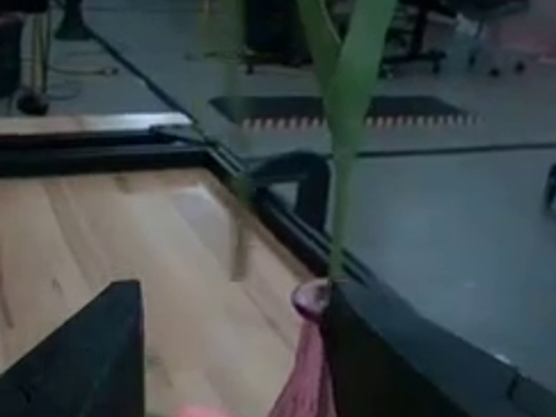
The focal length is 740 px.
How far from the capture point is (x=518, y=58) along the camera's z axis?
5.13 metres

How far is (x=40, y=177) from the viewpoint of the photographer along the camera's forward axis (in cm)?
69.1

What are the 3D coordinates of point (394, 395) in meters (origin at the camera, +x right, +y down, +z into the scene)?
(0.012, 0.020, 0.084)

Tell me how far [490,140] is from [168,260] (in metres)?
3.29

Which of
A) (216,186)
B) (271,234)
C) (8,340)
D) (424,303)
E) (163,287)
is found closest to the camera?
(8,340)

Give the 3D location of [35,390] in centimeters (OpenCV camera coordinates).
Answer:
(-2.3, 1.7, 6.8)

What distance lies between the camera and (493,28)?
17.070 feet

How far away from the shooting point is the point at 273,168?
705 millimetres

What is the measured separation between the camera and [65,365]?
0.07 m

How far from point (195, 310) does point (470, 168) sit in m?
2.89

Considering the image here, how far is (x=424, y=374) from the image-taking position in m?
0.08

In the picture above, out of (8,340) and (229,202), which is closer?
(8,340)

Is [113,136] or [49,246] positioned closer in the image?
[49,246]

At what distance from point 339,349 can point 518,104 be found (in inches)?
175.90

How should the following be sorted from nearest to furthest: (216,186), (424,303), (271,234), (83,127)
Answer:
1. (271,234)
2. (216,186)
3. (83,127)
4. (424,303)

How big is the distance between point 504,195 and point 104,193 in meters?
2.58

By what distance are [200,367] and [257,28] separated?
4.34 m

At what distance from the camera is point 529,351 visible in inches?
81.07

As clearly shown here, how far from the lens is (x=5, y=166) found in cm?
67.6

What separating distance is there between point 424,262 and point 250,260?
191.4 cm

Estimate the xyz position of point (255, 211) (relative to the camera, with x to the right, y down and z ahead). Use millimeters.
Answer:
(-23, 3, 678)

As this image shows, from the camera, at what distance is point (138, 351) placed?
9.2 cm

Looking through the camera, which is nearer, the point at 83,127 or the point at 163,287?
the point at 163,287
